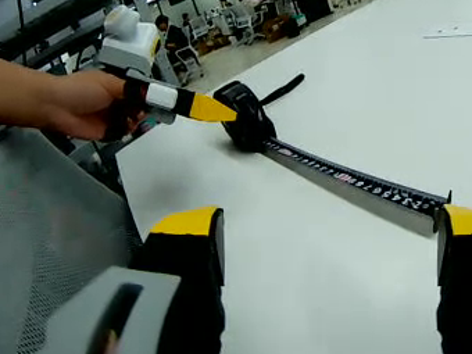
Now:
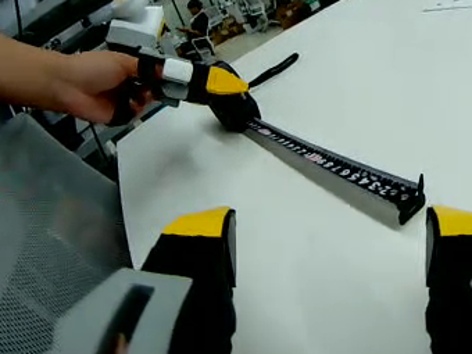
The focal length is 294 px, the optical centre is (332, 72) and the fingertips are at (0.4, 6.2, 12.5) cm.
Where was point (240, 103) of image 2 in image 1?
[256, 123]
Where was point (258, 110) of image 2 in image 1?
[274, 129]
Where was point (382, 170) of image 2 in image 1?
[412, 187]
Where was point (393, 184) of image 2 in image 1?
[423, 199]
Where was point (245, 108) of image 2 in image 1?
[260, 128]
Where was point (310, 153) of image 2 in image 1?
[338, 173]
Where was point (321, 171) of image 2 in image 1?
[351, 189]
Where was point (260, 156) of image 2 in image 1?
[280, 174]
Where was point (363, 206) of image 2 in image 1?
[395, 219]
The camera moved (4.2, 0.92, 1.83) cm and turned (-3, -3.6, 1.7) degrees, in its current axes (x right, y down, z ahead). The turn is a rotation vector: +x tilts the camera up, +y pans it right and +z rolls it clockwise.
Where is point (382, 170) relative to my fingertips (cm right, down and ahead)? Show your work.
In image 1: (412, 187)
Lens distortion: too large to triangulate
Depth ~ 20.6 cm
Right of the camera ~ 3.7 cm
Down from the camera ~ 7.1 cm
From the fingertips = (right, down, depth) - fingertips = (3.7, 7.1, 20.6) - (0.4, 6.2, 12.5) = (3.3, 0.9, 8.1) cm
If I closed now, would that point be between the fingertips? no
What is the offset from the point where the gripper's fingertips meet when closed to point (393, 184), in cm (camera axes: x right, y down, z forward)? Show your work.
In image 1: (423, 199)
Lens distortion: too large to triangulate
Depth ~ 17.2 cm
Right of the camera ~ 3.8 cm
Down from the camera ~ 7.0 cm
From the fingertips = (right, down, depth) - fingertips = (3.8, 7.0, 17.2) - (0.4, 6.2, 12.5) = (3.4, 0.8, 4.7) cm
If I closed now, would that point be between the fingertips? no
